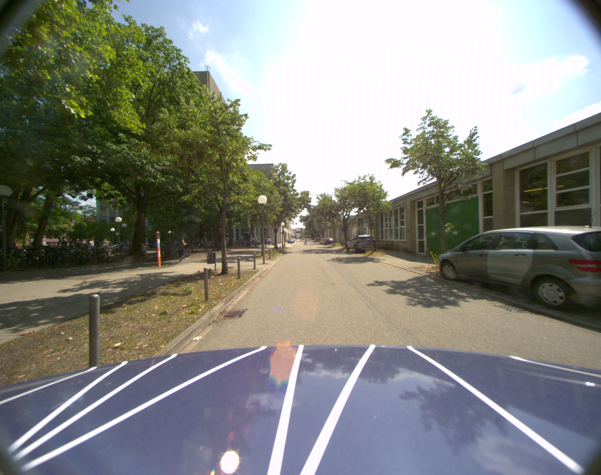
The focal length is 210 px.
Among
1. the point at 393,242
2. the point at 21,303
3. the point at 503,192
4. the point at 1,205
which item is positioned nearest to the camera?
the point at 21,303

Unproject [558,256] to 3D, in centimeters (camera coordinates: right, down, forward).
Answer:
(487, 31, 400)

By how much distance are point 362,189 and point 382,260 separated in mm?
5141

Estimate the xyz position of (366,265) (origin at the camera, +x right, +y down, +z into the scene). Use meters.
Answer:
(3.66, 1.47, 11.93)

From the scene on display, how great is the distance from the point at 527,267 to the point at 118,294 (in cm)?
1019

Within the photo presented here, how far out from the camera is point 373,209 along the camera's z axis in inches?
567

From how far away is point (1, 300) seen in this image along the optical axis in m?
5.44

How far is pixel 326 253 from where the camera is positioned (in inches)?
848

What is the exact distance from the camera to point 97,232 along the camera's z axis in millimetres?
52861

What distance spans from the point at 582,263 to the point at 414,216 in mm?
13610

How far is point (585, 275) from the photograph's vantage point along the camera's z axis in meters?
3.64

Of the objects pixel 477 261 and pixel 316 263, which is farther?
pixel 316 263

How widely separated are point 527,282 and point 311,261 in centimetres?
1078

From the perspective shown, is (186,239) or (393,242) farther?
(186,239)

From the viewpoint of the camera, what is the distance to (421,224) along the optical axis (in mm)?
16684

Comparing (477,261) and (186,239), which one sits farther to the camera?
(186,239)

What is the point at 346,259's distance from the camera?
1538 cm

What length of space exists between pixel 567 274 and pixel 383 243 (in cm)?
1962

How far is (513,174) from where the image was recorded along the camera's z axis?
8.82m

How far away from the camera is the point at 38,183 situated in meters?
13.2

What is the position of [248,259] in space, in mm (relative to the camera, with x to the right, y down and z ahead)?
(-3907, 1482, 15595)

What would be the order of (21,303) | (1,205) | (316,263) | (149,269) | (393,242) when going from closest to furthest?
(21,303) < (149,269) < (316,263) < (393,242) < (1,205)

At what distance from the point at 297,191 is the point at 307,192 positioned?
97.6 inches
